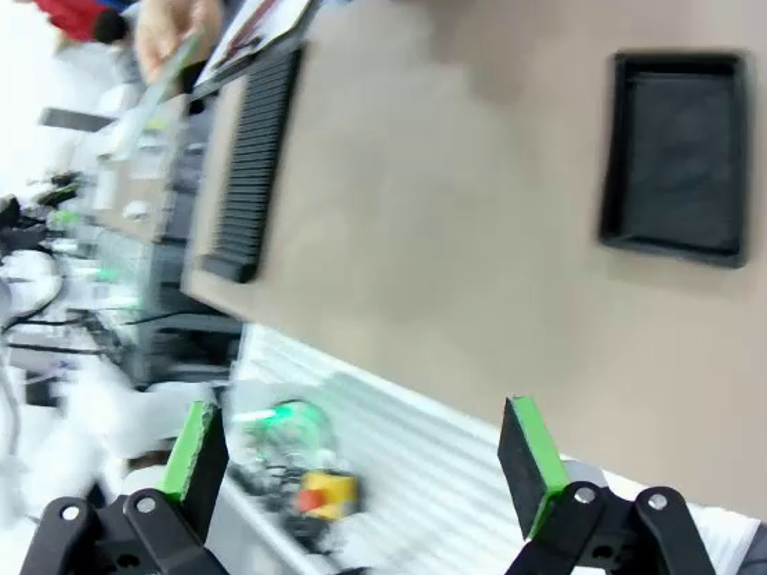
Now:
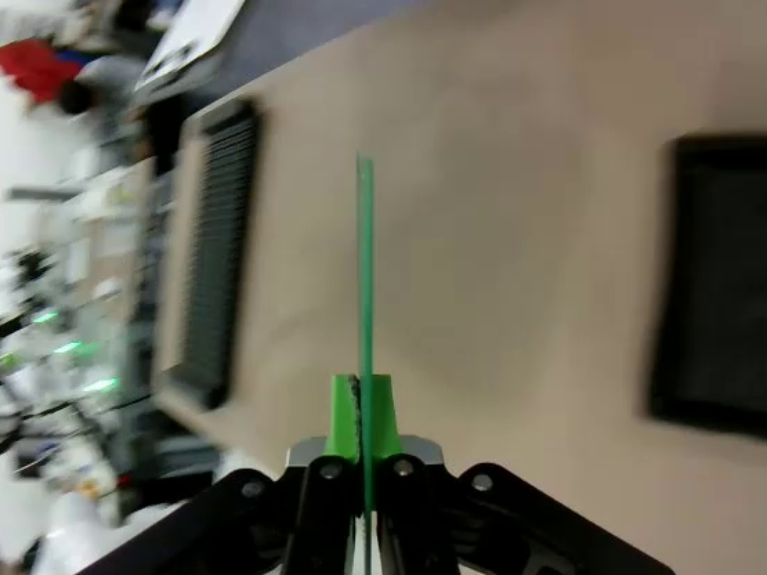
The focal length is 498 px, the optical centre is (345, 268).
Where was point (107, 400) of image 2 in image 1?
[127, 315]
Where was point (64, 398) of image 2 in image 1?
[85, 307]
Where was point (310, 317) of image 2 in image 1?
[334, 197]
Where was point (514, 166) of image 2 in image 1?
[501, 72]
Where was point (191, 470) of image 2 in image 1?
hidden
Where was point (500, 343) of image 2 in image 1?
[484, 201]
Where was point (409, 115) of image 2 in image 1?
[426, 38]
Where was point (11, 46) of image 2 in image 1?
out of view
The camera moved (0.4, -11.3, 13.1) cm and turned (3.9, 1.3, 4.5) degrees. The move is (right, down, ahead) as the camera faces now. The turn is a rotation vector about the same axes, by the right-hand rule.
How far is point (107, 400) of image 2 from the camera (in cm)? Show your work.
Match in image 1: (127, 315)
Lens distortion: too large to triangulate
Depth by eye ≈ 169.4 cm
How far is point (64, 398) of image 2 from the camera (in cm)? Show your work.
Match in image 1: (85, 307)
Lens distortion: too large to triangulate
Depth by eye ≈ 161.8 cm
